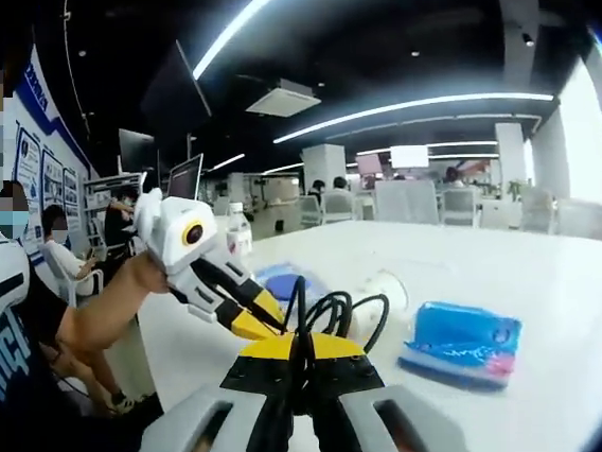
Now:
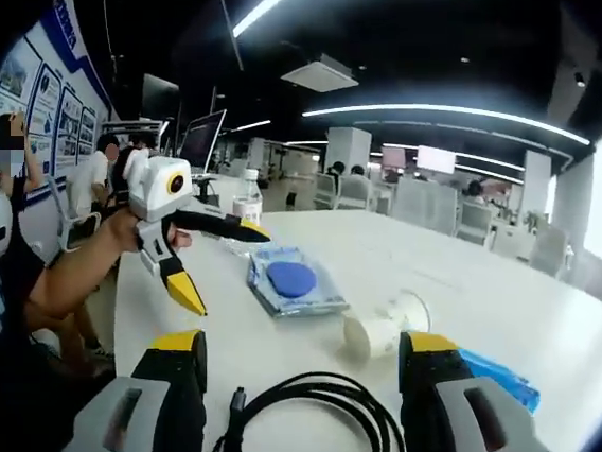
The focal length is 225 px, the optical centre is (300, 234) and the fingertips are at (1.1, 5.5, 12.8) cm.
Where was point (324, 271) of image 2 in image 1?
[316, 275]
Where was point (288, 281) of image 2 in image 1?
[284, 289]
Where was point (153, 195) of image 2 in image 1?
[167, 249]
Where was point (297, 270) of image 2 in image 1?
[290, 279]
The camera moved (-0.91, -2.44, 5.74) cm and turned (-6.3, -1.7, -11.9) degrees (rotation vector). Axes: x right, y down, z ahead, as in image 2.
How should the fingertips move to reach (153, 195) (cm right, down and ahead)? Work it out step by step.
Same point in image 1: (167, 249)
Lens distortion: too large to triangulate
Depth ~ 20.0 cm
Right of the camera ~ -15.7 cm
Down from the camera ~ -4.1 cm
Offset = (right, down, depth) - fingertips = (-15.7, -4.1, 20.0) - (1.1, 5.5, 12.8) = (-16.8, -9.6, 7.2) cm
Is that point where the fingertips would close? no
